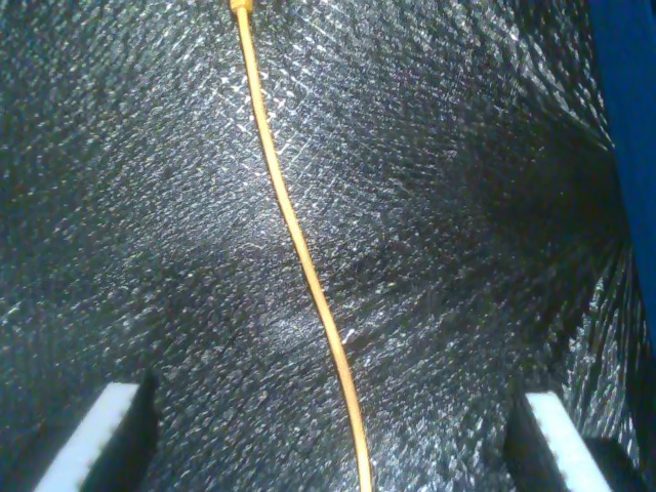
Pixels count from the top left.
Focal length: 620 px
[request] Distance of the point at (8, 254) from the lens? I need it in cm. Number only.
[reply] 35.4
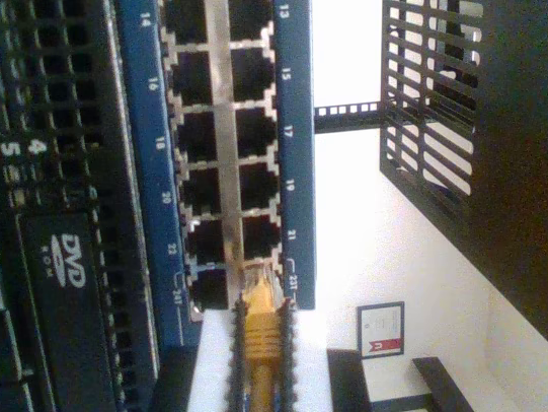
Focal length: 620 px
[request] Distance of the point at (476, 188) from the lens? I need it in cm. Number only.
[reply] 41.9
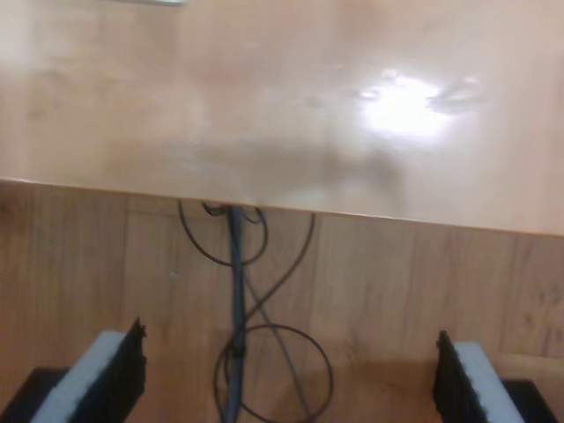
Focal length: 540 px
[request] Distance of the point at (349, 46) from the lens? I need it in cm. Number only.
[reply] 30.5
